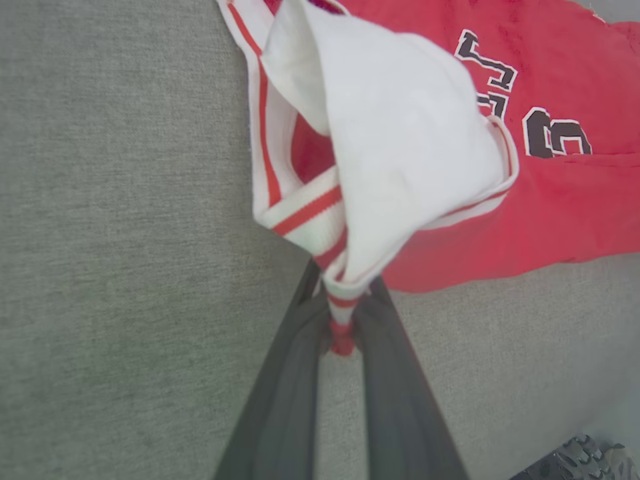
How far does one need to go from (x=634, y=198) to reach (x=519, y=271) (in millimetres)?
132

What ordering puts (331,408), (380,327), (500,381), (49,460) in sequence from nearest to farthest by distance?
(380,327), (49,460), (331,408), (500,381)

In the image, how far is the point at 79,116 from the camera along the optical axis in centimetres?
14.5

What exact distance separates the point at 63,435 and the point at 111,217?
8.5 cm

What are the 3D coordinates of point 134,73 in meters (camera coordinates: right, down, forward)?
(-0.084, -0.076, 0.154)

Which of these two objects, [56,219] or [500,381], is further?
[500,381]

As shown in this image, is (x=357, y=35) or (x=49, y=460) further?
(x=49, y=460)

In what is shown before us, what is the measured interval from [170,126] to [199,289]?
75 mm

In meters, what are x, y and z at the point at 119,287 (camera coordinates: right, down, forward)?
(-0.081, 0.019, 0.141)

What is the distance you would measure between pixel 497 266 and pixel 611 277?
5.53 inches

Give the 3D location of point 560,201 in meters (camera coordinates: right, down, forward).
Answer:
(0.170, -0.027, 0.212)

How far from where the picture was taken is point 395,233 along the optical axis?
0.073m

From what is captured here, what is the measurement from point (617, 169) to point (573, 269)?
0.090 metres

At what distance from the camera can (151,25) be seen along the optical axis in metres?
0.159

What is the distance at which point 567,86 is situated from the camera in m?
0.238

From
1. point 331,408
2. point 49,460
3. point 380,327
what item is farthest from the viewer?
point 331,408

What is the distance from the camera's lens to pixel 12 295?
13.0cm

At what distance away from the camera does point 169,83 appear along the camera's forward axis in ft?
0.516

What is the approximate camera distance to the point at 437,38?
0.196 meters

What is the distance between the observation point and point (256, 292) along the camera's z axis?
0.515 feet

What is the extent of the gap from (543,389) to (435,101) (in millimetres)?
236

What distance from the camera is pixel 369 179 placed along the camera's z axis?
7.5 centimetres

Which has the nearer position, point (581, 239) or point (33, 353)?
point (33, 353)
